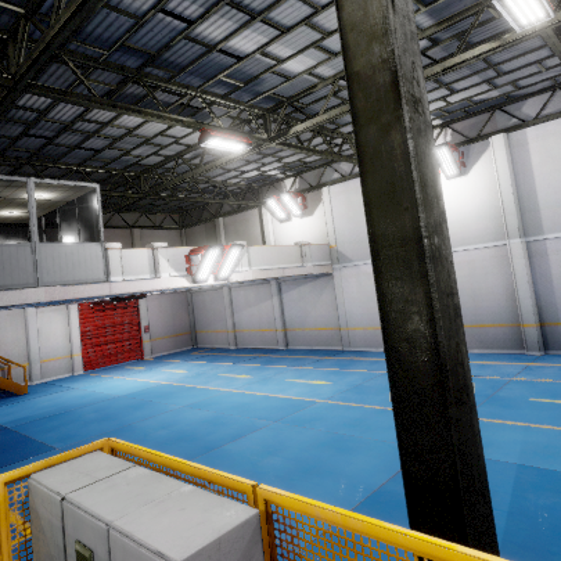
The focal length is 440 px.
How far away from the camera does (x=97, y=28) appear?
336 inches

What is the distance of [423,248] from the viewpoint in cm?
300

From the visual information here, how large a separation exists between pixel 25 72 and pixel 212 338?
22.1 m

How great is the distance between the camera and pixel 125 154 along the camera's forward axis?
16.2 m

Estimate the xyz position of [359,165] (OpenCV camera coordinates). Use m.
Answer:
(0.57, -0.86, 3.25)

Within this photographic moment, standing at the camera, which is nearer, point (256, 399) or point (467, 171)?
point (256, 399)

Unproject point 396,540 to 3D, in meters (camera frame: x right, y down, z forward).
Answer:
(0.56, 1.26, 2.31)

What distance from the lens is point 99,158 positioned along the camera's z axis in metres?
16.5

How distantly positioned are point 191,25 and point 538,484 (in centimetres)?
1037

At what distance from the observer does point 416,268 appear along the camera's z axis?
3.03 metres

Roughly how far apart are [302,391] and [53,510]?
11857mm

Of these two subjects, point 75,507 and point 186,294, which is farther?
point 186,294

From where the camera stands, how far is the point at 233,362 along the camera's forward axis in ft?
72.3

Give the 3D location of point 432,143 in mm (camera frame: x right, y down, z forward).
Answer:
(1097, -1009, 3240)

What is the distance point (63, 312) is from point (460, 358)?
24004 millimetres

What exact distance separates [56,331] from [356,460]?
19.4 metres

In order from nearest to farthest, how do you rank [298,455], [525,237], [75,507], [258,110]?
[75,507] → [298,455] → [258,110] → [525,237]

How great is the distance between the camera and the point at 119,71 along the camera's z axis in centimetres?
1001

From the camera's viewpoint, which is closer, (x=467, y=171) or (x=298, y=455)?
(x=298, y=455)

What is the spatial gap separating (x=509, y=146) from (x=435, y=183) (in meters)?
15.7

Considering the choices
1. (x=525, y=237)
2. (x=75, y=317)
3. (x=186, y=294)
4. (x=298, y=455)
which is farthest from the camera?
(x=186, y=294)

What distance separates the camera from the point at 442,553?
7.09 feet

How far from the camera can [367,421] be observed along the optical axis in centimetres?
1110
